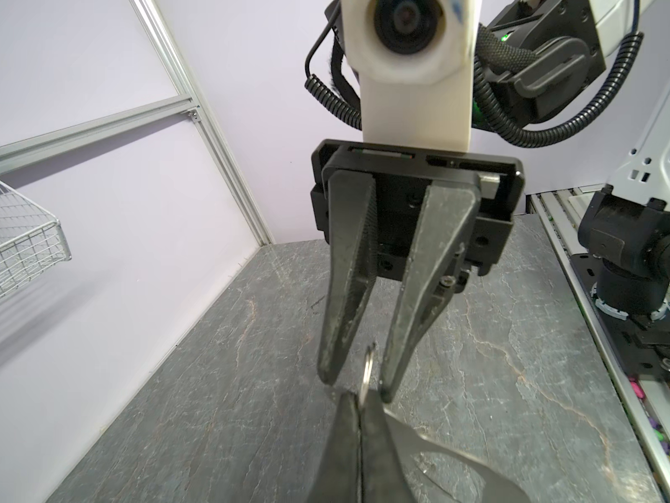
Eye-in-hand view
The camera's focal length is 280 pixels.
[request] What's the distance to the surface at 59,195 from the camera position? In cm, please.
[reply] Roughly 49.8 centimeters
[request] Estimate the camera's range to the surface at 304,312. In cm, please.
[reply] Roughly 55.2 centimeters
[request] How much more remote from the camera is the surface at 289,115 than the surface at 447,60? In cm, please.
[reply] Roughly 58.5 centimeters
